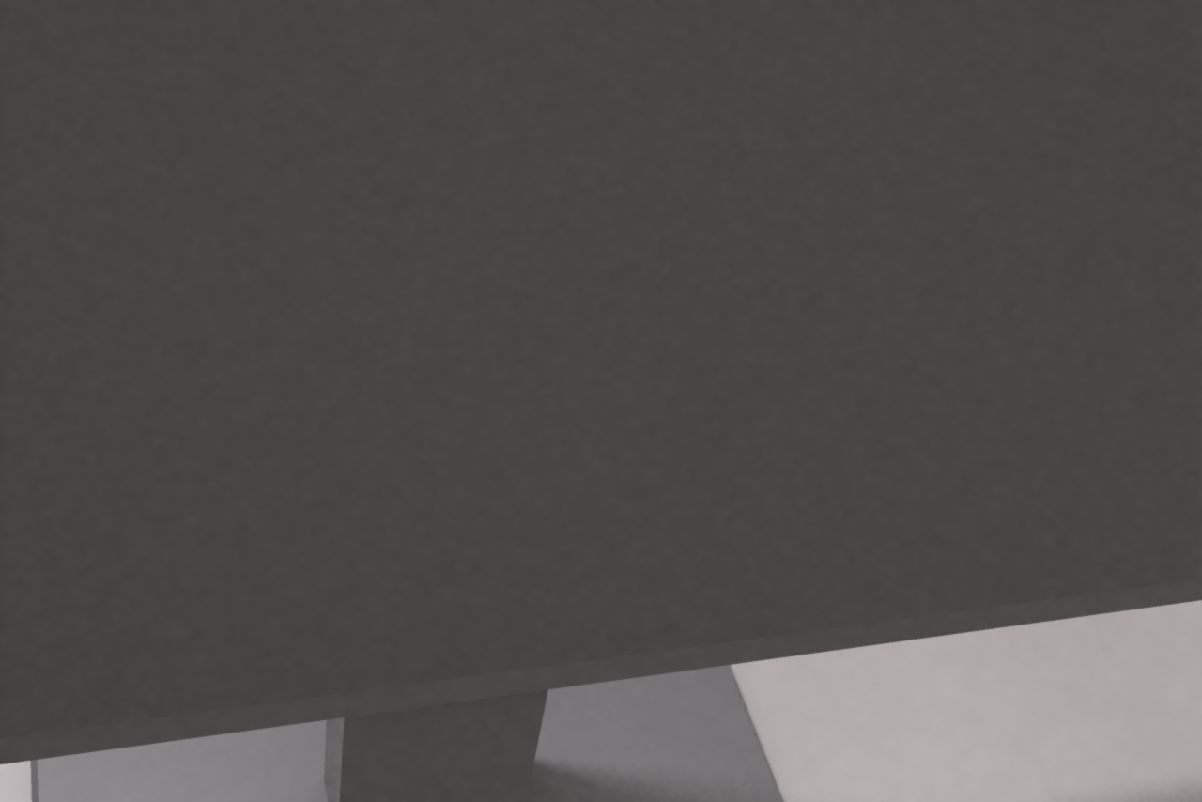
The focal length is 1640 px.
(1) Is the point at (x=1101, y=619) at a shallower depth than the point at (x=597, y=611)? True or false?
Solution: false
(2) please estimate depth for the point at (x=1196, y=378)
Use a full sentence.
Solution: From the lens, the point at (x=1196, y=378) is about 15.9 inches away.
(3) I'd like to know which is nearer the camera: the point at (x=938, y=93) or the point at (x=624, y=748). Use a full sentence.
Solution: Looking at the point at (x=938, y=93) and the point at (x=624, y=748), the camera sits closer to the point at (x=938, y=93).
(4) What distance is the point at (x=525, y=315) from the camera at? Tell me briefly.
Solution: The point at (x=525, y=315) sits 13.0 inches from the camera.
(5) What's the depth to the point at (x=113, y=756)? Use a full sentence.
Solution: As far as I can tell, the point at (x=113, y=756) is 19.0 inches from the camera.
